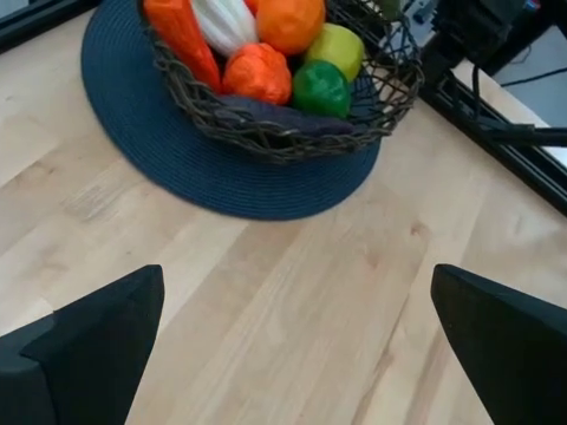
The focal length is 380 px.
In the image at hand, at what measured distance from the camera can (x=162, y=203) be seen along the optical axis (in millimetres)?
364

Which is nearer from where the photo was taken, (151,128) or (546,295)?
(151,128)

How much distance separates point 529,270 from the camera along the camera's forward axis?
0.525 meters

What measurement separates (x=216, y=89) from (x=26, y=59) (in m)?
0.193

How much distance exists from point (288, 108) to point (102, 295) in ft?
1.108

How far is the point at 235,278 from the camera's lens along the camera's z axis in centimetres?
36.2

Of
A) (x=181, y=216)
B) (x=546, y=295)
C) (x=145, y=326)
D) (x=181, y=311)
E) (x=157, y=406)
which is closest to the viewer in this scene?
(x=145, y=326)

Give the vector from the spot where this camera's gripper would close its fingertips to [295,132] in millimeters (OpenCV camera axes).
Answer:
(6, -85, 205)

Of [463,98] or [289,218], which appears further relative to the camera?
[463,98]

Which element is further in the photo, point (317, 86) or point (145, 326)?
point (317, 86)

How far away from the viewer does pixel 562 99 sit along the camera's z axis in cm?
261.6

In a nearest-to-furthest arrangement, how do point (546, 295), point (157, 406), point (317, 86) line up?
point (157, 406)
point (317, 86)
point (546, 295)

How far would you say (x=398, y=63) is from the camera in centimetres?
56.9

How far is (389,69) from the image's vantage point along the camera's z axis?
57.3 centimetres

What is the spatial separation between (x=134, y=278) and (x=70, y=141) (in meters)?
0.320

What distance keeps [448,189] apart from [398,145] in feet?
0.293

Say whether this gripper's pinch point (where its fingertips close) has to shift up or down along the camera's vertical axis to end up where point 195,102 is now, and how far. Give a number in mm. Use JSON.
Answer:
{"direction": "up", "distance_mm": 113}

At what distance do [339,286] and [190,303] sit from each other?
15.6 centimetres

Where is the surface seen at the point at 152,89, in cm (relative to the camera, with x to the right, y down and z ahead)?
(-14.2, -13.4, 40.7)

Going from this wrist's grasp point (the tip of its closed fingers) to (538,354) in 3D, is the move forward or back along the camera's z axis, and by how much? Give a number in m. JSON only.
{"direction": "back", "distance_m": 0.037}

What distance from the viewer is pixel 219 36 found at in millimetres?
401

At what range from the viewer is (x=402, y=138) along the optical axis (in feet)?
1.762

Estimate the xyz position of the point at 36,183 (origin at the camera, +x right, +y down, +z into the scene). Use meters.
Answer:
(-0.220, -0.026, 0.325)

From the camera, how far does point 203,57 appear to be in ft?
1.195

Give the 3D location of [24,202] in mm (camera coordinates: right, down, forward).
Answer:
(-224, -9, 315)

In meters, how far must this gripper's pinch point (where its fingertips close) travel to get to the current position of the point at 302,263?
0.289
